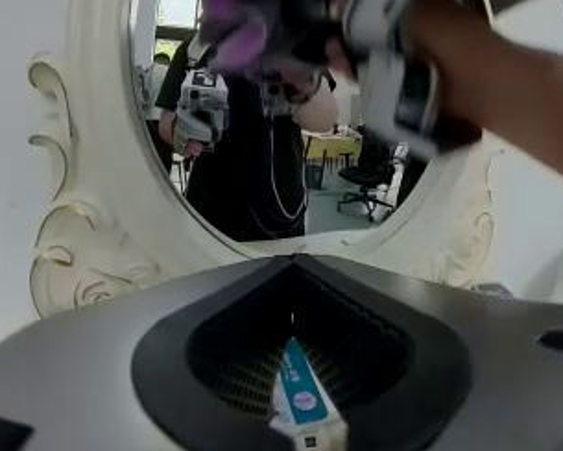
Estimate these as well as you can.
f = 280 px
point [368, 316] camera depth - 8 cm
the cloth located at [264, 6] z-depth - 16 cm
point [283, 48] depth value - 20 cm
point [165, 300] depth value - 9 cm
